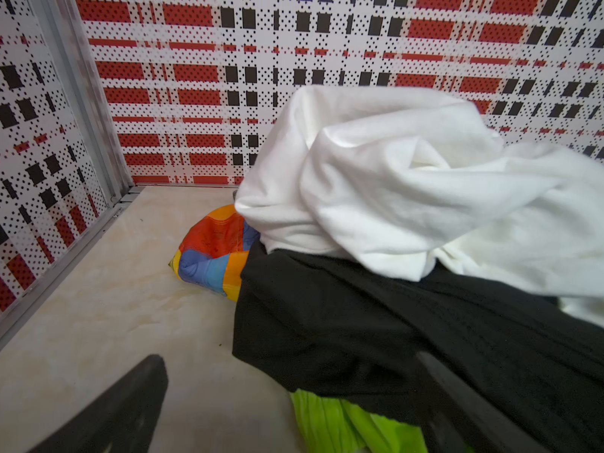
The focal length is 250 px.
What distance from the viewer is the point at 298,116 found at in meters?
0.188

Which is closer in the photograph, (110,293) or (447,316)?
(447,316)

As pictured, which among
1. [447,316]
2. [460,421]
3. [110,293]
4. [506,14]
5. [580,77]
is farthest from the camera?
[580,77]

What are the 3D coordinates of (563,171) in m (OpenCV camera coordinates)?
(0.143, -0.029, 0.149)

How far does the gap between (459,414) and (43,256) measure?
0.482 m

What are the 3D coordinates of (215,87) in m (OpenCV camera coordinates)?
(-0.144, -0.216, 0.410)

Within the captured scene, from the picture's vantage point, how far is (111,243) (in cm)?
31.7

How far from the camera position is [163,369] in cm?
9.2

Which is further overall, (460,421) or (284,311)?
(284,311)

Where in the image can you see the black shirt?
(390, 333)

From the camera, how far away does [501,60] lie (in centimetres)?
43.5

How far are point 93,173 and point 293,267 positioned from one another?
1.507ft

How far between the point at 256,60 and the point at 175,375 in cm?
41.0

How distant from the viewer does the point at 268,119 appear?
1.482 ft

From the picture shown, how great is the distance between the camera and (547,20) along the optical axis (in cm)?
40.7

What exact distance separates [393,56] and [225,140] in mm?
310

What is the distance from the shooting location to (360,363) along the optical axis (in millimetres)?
144

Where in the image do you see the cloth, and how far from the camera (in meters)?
[343,424], 0.165 meters

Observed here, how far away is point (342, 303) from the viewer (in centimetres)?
14.5
